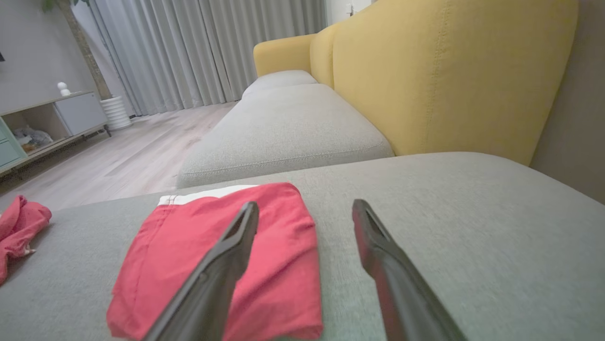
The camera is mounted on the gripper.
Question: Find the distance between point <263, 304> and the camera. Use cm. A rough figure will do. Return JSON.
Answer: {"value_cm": 15}

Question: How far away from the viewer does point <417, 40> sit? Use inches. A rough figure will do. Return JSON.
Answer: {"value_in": 18}

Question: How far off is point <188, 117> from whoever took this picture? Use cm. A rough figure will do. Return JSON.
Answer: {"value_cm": 278}

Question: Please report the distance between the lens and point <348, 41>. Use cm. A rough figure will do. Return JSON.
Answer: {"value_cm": 98}

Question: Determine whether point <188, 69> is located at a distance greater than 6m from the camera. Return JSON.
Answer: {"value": false}

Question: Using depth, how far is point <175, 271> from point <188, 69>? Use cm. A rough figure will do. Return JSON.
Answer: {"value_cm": 374}

